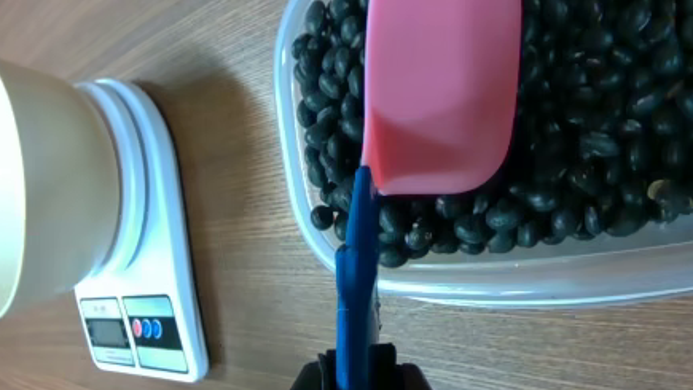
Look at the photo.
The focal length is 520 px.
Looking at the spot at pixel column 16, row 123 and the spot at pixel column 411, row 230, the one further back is the spot at pixel column 16, row 123.
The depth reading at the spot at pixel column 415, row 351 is 10 inches.
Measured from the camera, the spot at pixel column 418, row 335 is 10 inches away.
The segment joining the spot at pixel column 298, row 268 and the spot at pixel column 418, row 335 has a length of 3 inches.
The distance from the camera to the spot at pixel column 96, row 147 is 12 inches.
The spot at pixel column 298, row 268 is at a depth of 12 inches.
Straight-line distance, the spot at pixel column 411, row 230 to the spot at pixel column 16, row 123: 9 inches.
